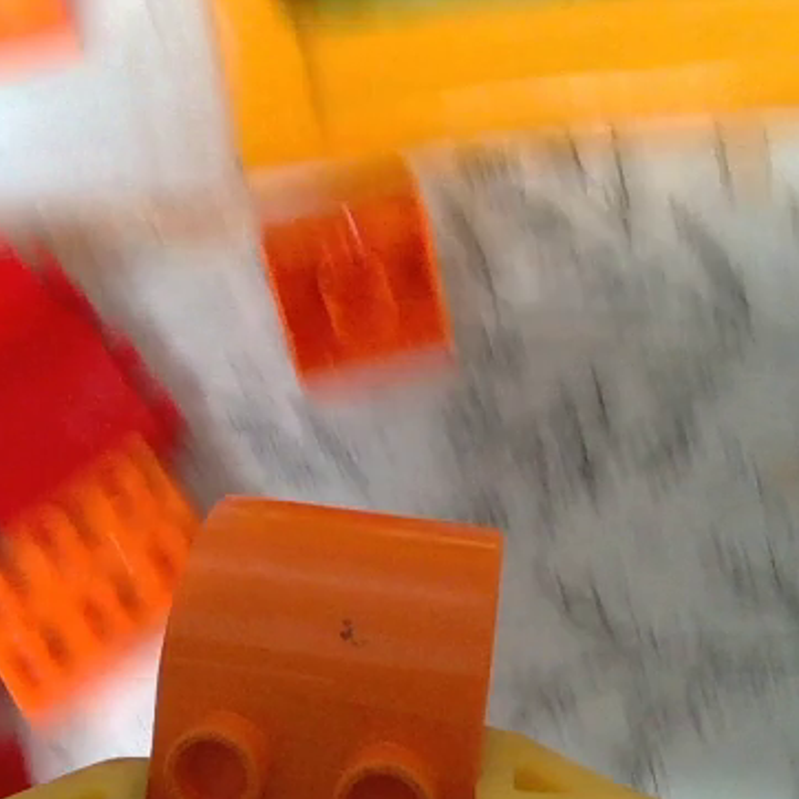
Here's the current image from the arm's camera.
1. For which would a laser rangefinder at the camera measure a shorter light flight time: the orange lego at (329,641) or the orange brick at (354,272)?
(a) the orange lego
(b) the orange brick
a
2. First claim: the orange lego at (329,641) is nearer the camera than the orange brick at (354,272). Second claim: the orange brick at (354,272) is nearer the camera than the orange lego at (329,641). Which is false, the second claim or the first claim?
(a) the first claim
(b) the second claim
b
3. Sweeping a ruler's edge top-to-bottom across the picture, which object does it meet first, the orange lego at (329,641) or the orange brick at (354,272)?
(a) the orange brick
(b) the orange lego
a
